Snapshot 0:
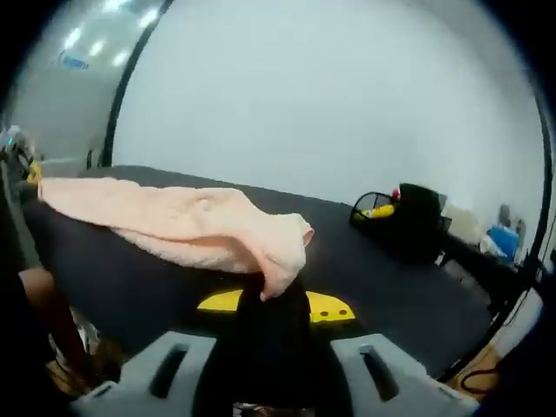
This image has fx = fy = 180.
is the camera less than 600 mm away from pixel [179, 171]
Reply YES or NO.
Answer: NO
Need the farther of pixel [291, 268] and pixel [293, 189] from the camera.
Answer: pixel [293, 189]
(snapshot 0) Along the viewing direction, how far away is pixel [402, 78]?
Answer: 536 mm
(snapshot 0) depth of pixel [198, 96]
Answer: 660 mm
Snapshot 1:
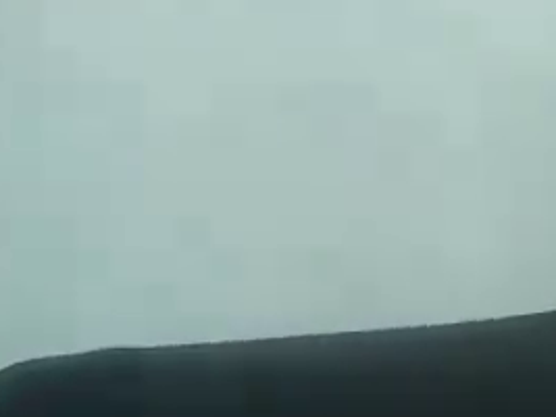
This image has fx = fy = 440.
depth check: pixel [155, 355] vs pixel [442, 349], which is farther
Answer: pixel [155, 355]
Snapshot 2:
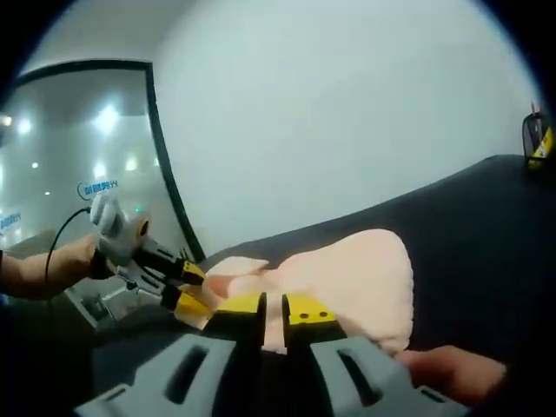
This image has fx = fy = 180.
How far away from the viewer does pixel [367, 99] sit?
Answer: 403 mm
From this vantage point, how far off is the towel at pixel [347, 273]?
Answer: 173 mm
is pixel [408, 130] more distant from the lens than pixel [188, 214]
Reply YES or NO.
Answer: NO
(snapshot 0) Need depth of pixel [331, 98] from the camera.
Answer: 622 mm
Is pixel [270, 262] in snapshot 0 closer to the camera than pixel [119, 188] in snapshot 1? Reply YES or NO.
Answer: YES
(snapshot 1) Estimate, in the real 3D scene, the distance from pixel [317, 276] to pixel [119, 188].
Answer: 273 mm
